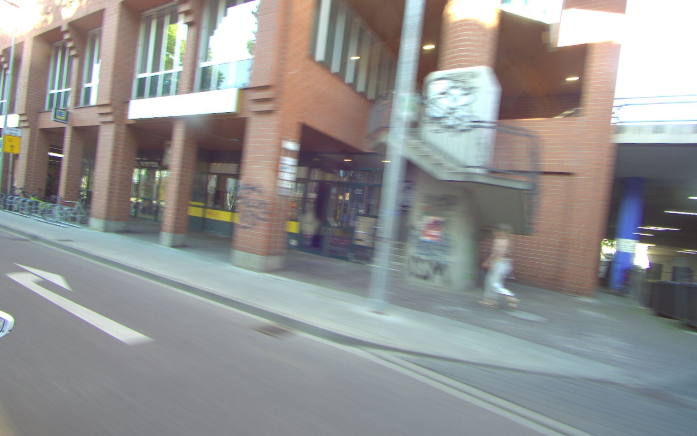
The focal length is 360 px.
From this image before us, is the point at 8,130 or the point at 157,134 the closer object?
the point at 157,134

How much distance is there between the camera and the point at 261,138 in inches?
334

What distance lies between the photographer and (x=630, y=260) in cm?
1298

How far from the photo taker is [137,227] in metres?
15.2

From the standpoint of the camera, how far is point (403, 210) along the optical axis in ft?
38.1

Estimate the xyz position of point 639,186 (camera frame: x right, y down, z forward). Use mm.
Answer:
(10442, -1441, 12924)

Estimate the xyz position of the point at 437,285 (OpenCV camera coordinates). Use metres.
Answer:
(2.14, 1.36, 8.80)

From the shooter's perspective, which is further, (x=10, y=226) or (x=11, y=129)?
(x=11, y=129)

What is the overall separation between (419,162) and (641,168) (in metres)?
9.43

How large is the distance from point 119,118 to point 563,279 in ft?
50.1

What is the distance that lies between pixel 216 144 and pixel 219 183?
306 cm

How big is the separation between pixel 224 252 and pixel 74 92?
991cm

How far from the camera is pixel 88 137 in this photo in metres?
16.5

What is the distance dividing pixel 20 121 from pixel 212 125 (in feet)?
39.6

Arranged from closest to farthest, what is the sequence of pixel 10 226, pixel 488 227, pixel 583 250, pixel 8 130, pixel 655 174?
pixel 488 227 < pixel 583 250 < pixel 10 226 < pixel 655 174 < pixel 8 130

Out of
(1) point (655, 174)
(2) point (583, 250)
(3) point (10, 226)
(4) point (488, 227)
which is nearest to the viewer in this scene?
(4) point (488, 227)

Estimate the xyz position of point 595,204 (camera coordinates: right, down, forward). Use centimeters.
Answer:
(718, -65, 1048)

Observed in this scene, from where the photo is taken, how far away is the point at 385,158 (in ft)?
40.0

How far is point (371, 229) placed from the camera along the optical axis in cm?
1025

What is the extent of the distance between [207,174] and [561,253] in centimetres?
1405

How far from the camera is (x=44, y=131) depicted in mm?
16339

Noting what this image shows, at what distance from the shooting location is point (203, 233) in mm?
15324

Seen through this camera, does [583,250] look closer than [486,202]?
No
